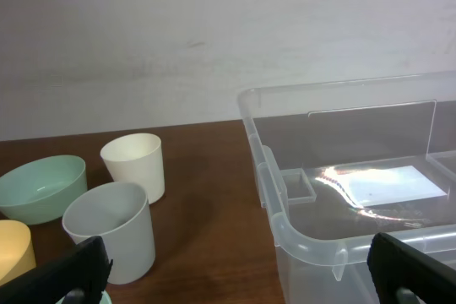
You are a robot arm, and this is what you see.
Is the yellow bowl at (1, 245) to the gripper's left or to its right?
left
Is the green bowl at (35, 191) to the gripper's left or to its right?
left
